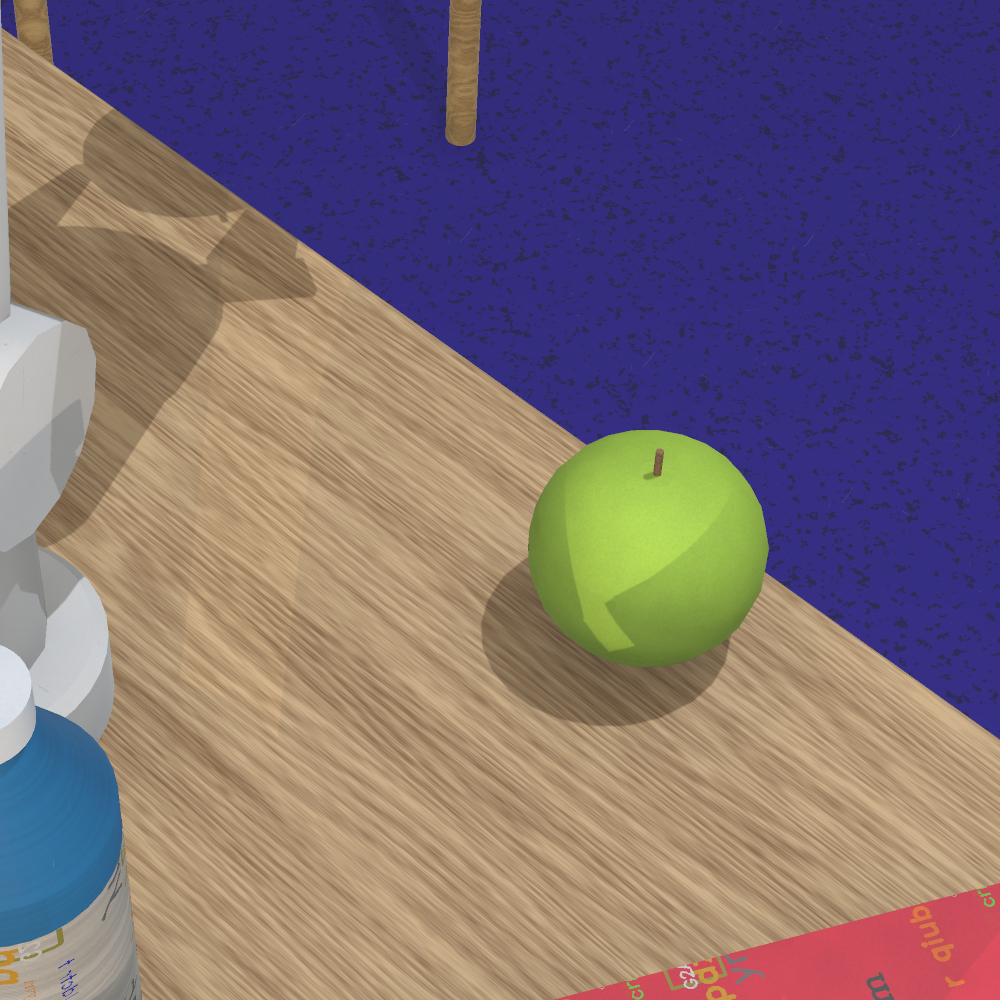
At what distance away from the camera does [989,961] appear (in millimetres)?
760

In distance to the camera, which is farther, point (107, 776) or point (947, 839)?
point (947, 839)

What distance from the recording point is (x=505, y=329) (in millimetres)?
2293

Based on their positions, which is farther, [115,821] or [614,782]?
[614,782]

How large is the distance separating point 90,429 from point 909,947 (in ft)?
1.11

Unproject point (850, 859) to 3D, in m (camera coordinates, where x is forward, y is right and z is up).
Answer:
(0.808, 0.107, -0.110)

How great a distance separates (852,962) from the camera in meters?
0.76

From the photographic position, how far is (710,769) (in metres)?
0.83

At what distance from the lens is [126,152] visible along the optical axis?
3.320 feet

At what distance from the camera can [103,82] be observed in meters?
2.49

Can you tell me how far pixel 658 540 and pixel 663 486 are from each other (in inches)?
0.72

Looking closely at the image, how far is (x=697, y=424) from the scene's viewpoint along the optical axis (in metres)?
2.23

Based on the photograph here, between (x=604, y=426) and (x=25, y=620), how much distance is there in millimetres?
1457

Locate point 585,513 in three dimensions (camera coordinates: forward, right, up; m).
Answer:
(0.813, 0.026, -0.004)

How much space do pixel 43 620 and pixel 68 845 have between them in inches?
6.10

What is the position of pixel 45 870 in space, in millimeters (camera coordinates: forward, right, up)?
(656, -113, -92)

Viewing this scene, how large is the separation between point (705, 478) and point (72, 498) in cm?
22.1

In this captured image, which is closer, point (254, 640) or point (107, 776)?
point (107, 776)

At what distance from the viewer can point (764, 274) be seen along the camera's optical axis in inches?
92.63

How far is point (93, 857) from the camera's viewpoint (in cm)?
66.5

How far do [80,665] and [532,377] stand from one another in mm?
1470
